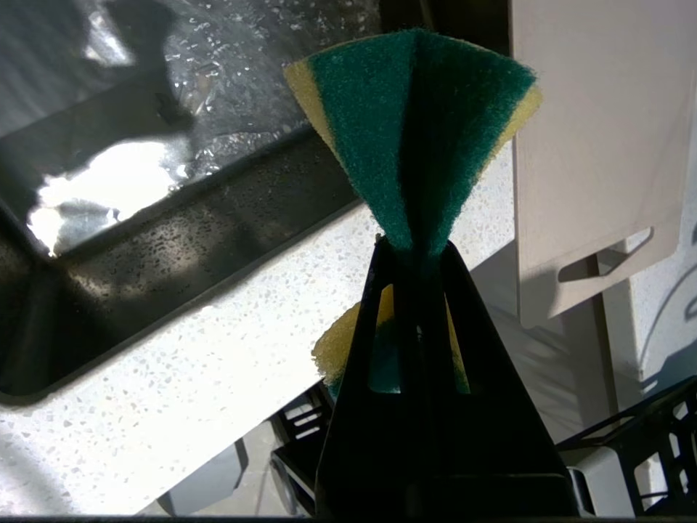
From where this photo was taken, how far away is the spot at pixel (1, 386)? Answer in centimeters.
~25.9 centimeters
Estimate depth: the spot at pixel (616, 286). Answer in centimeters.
~51.6 centimeters
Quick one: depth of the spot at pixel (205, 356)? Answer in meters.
~0.293 meters
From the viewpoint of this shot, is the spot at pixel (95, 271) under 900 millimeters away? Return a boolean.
true
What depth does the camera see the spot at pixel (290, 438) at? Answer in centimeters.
~89.3 centimeters
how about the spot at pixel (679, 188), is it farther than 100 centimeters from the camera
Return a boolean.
false
